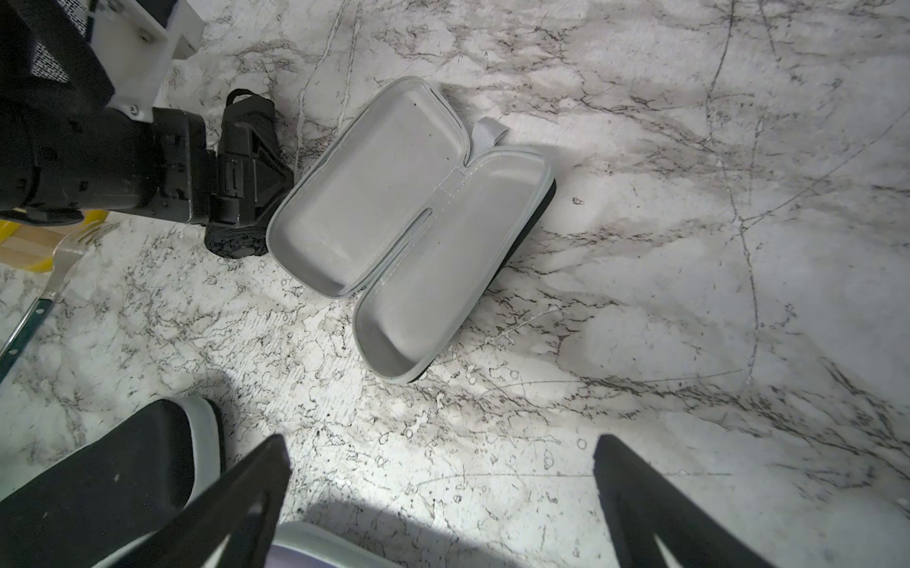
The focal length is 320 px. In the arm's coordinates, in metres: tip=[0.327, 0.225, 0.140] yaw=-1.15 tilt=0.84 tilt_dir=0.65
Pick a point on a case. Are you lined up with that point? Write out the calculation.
Case: pixel (409, 214)
Spot straight below the gripper: (491, 426)
Gap right in the image ≈ -0.063 m
Gap up in the image ≈ 0.154 m
Image right, in the arm's axes = (cos(yaw), sin(yaw)) = (cos(-1.15), sin(-1.15)) = (0.408, -0.913)
Image up, in the arm's axes = (-sin(yaw), cos(yaw)) = (0.913, 0.408)
Move = gap right · image right + gap up · image up = -0.063 · (0.408, -0.913) + 0.154 · (0.913, 0.408) = (0.115, 0.120) m
New position = tip + move = (0.327, 0.225) + (0.115, 0.120) = (0.442, 0.345) m
Length of the move = √(0.115² + 0.120²) = 0.166 m
Lined up (within 0.02 m)? 0.166 ≥ 0.02, so no
